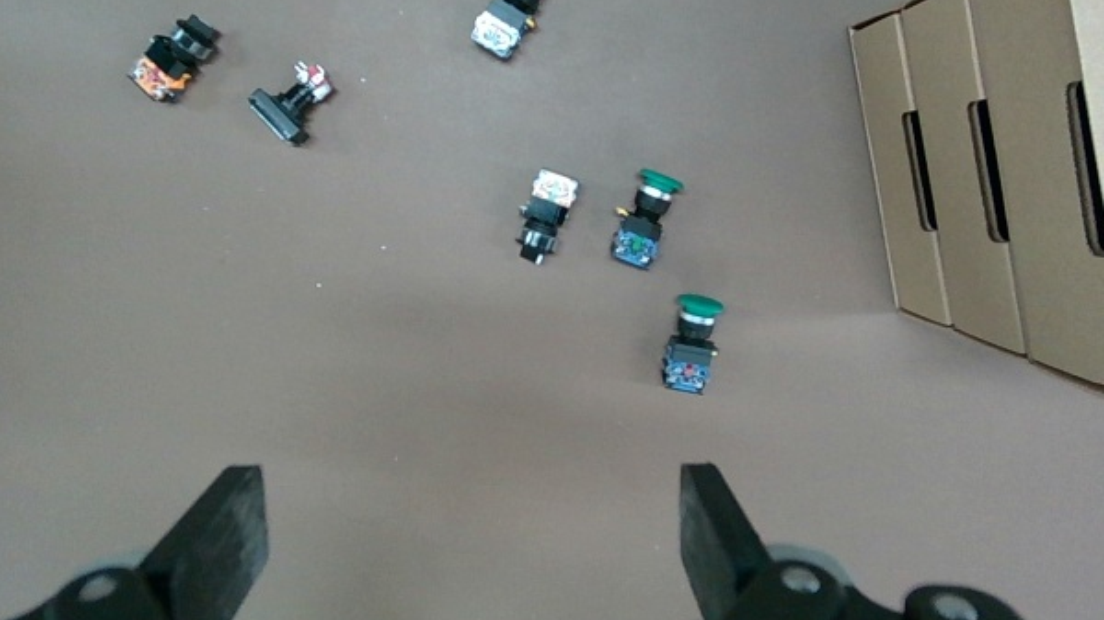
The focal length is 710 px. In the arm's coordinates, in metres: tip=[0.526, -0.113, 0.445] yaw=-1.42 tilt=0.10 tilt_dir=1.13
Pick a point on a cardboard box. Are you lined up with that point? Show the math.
Cardboard box: at (954, 109)
Where the gripper would land: (547, 269)
Error right in the image ≈ 0.268 m
Error up in the image ≈ 0.118 m
Image right, in the arm's axes = (cos(yaw), sin(yaw)) = (cos(-1.42), sin(-1.42)) = (0.150, -0.989)
Image up, in the arm's axes = (-sin(yaw), cos(yaw)) = (0.989, 0.150)
Move = error right × image right + error up × image up = 0.268 × (0.150, -0.989) + 0.118 × (0.989, 0.150) = (0.157, -0.247) m
Goal = tip + move = (0.526, -0.113) + (0.157, -0.247) = (0.683, -0.360) m
Length of the move = √(0.157² + (-0.247)²) = 0.293 m
Lined up (within 0.02 m)? 0.293 ≥ 0.02, so no
